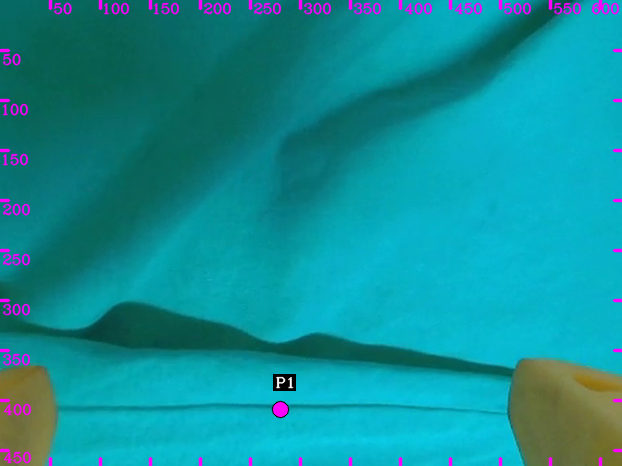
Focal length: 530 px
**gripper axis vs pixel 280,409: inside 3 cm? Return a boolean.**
false

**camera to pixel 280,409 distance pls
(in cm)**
The depth of pixel 280,409 is 16.6 cm.

